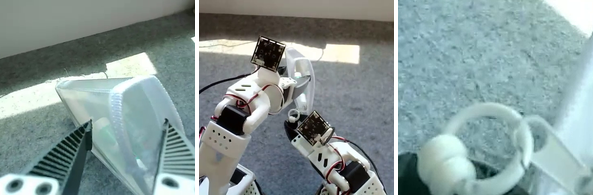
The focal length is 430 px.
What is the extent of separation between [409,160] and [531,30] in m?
0.26

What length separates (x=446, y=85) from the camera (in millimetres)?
306

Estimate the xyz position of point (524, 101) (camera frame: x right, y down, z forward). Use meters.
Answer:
(0.021, 0.003, 0.315)

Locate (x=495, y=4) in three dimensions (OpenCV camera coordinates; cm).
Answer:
(0.0, -8.1, 37.1)

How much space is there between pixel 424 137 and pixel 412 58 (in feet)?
0.22

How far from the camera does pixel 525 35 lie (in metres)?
0.36

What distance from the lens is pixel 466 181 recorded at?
0.349 ft

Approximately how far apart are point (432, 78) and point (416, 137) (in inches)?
1.98

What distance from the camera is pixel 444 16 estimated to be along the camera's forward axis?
34.7 centimetres

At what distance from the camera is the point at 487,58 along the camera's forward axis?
0.33 metres

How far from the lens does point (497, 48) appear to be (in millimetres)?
340

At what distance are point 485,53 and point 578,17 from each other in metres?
0.10

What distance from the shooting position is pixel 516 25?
1.186 feet

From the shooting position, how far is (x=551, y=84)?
1.088 ft

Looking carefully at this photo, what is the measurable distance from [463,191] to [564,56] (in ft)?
0.86

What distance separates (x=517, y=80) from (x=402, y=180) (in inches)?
8.62

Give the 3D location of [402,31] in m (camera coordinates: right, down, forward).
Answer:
(-0.072, -0.051, 0.326)

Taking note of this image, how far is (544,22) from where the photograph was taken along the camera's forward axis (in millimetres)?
372
